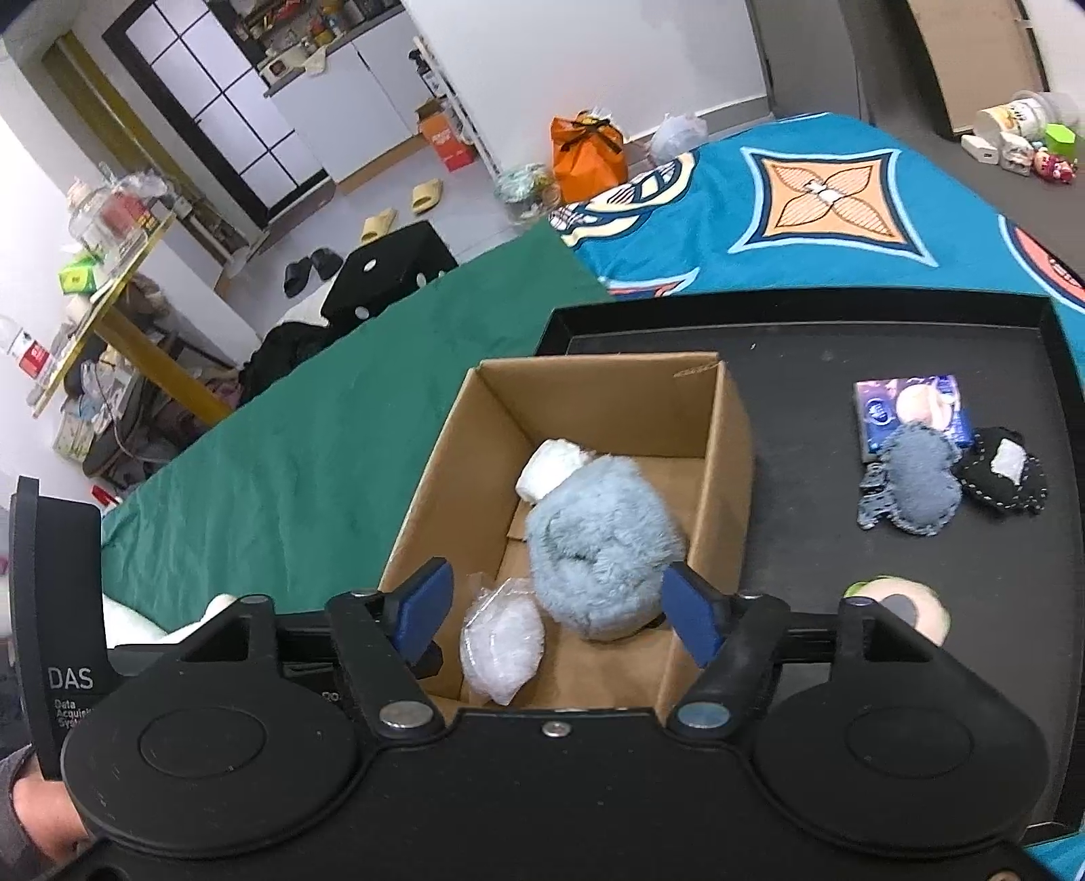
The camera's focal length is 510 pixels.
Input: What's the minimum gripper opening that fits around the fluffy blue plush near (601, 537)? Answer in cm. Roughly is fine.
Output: 8 centimetres
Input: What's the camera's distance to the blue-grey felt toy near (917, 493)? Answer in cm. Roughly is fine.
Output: 23 centimetres
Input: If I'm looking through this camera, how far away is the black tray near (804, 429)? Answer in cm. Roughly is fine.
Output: 30 centimetres
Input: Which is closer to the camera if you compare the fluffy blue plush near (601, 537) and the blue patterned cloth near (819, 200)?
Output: The fluffy blue plush
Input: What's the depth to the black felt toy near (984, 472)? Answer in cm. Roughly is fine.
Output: 22 centimetres
